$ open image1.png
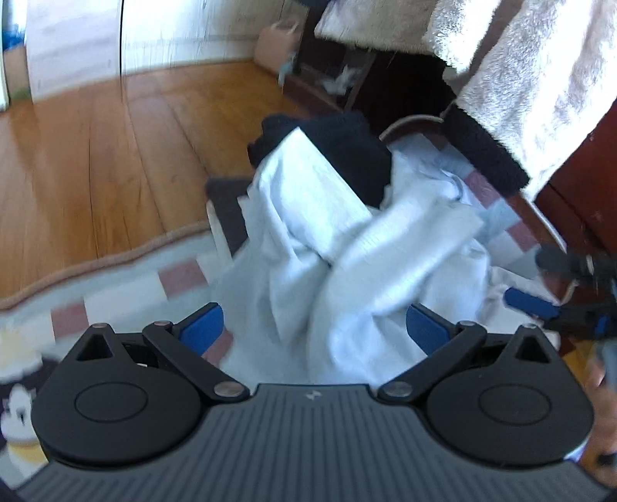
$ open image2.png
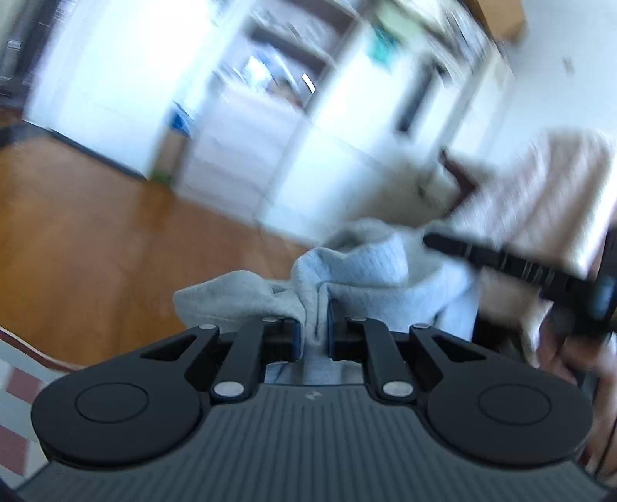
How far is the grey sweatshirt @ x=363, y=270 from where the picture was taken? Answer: 5.4 inches
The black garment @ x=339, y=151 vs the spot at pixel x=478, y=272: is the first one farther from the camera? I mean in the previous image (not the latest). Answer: yes
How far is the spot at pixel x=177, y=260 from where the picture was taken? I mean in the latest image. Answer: 32.6 inches
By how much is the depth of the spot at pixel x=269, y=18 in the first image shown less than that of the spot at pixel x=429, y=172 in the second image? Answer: 22.6 inches
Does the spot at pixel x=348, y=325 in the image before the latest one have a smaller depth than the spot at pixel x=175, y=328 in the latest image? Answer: yes
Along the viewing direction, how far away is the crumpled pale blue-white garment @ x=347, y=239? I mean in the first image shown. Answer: 10.2 inches
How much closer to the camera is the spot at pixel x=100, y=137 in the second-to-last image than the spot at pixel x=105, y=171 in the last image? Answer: 18.5 inches
